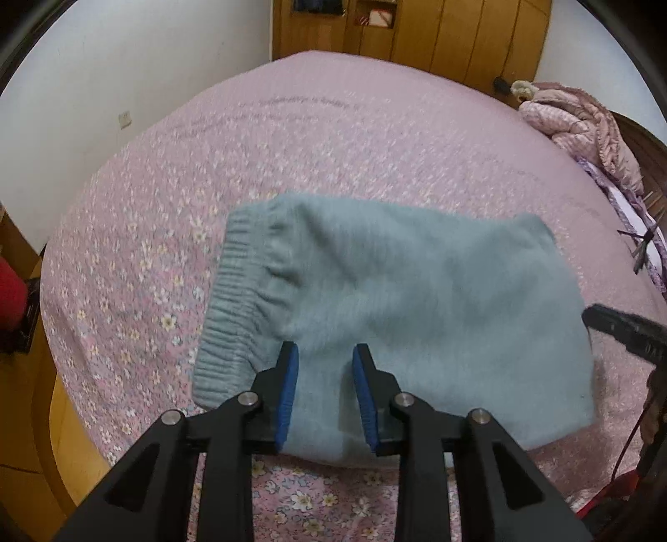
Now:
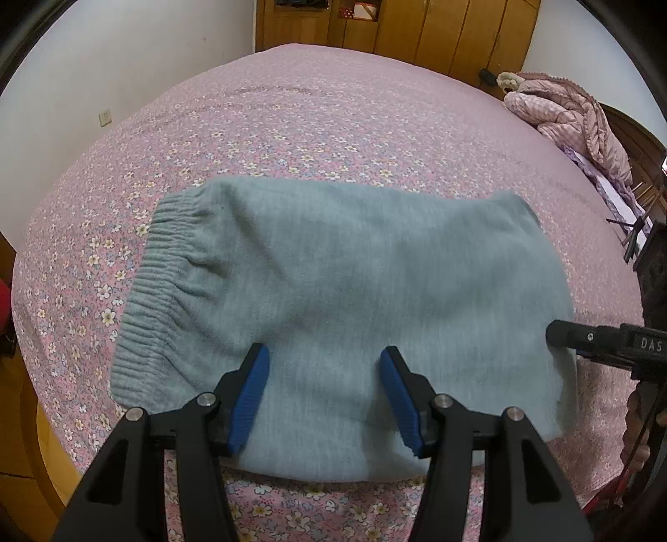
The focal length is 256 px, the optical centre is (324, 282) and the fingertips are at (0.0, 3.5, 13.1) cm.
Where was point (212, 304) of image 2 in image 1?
[288, 311]
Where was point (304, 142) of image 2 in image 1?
[349, 159]
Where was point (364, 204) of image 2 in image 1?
[417, 223]
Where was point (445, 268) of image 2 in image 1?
[482, 281]
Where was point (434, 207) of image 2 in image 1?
[470, 227]
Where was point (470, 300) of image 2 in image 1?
[502, 309]
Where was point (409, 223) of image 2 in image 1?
[453, 241]
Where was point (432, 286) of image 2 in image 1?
[473, 296]
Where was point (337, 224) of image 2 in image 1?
[400, 241]
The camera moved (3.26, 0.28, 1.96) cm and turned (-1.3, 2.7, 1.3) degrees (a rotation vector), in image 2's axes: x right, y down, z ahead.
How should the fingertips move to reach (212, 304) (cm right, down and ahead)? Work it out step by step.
Match in image 1: (288, 311)
Lens distortion: too large to triangulate
Estimated depth ≈ 11.7 cm
Right of the camera ≈ -5.5 cm
Down from the camera ≈ 1.1 cm
From the fingertips = (right, down, depth) − fingertips = (-5.5, 1.1, 11.7) − (0.0, 3.5, 13.1) = (-5.5, -2.4, -1.4) cm
Would closing now pinch that exact spot? no
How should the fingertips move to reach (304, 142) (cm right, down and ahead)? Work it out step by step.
Match in image 1: (349, 159)
Lens distortion: too large to triangulate
Estimated depth ≈ 23.9 cm
Right of the camera ≈ -2.1 cm
Down from the camera ≈ -14.6 cm
From the fingertips = (right, down, depth) − fingertips = (-2.1, -14.6, 23.9) − (0.0, 3.5, 13.1) = (-2.1, -18.1, 10.8) cm
Would closing now pinch that exact spot? no
